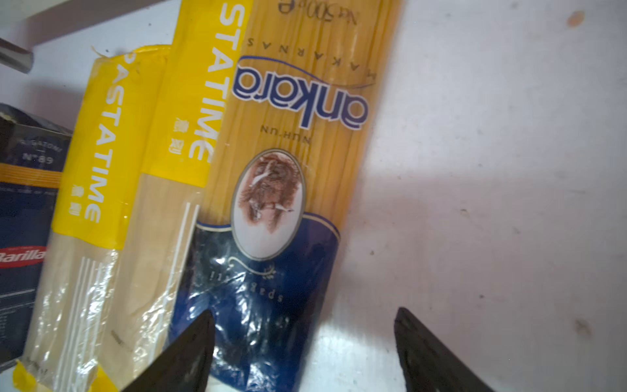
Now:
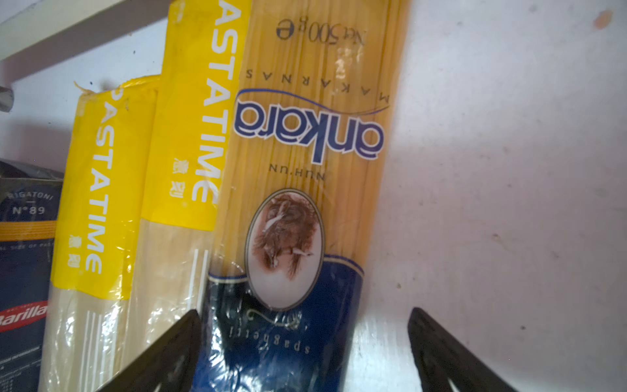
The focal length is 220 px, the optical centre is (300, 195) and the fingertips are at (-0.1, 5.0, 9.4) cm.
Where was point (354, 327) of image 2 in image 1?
[326, 285]
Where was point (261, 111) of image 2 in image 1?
[258, 76]
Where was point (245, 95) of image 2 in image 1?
[245, 61]
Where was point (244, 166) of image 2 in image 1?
[238, 126]
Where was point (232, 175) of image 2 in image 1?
[227, 133]
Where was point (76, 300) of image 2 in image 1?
[73, 246]
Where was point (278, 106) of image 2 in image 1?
[274, 73]
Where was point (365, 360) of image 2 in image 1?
[335, 319]
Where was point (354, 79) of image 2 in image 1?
[345, 55]
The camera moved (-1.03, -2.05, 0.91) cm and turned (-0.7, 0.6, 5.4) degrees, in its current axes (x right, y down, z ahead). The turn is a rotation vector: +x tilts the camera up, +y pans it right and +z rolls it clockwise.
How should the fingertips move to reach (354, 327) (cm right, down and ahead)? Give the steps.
Match in image 1: (326, 285)
Lens distortion: small
Corrected for the turn = (326, 285) rotated by (0.7, -0.6, -5.4) degrees = (332, 279)
Shift in y = 279 - 327 = -48 px
Pixels from centre = 279 - 195 = 84 px
Depth = (focal length × move down - pixels from centre × move ahead) / shift = (220 × (-2.05) - 84 × 0.91) / (-48) = (-451 - 76.44) / (-48) = -527.44 / (-48) = 11.0 cm
Right of the camera ≈ 2.7 cm
Down from the camera ≈ 6.2 cm
Offset = (right, down, depth) - fingertips = (2.7, 6.2, 11.0) - (-0.1, 5.0, 9.4) = (2.8, 1.2, 1.6) cm
Between the fingers? maybe
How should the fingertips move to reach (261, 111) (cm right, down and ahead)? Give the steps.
Match in image 1: (258, 76)
Lens distortion: small, but non-square pixels can throw off triangulation
Depth ≈ 11.2 cm
Right of the camera ≈ -2.0 cm
Down from the camera ≈ -4.0 cm
Offset = (right, down, depth) - fingertips = (-2.0, -4.0, 11.2) - (-0.1, 5.0, 9.4) = (-1.9, -9.0, 1.8) cm
Between the fingers? no
